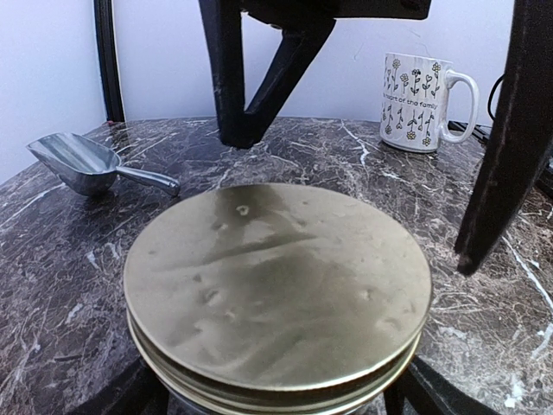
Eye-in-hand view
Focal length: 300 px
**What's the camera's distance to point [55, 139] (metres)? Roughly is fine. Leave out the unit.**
0.25

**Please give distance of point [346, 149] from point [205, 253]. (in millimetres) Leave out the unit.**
302

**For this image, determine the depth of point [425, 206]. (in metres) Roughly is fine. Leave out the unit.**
0.23

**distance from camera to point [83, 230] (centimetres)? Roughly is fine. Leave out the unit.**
21

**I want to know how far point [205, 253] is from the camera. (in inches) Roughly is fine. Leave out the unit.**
3

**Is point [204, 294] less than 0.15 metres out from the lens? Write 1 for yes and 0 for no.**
1

